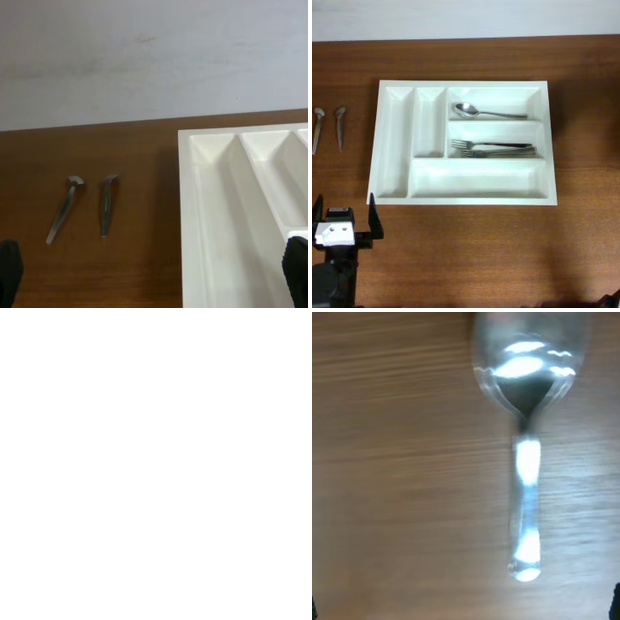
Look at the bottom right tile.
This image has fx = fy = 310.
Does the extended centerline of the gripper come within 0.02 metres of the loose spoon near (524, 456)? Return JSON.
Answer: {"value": false}
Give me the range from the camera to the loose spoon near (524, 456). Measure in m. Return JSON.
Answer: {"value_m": 0.173}
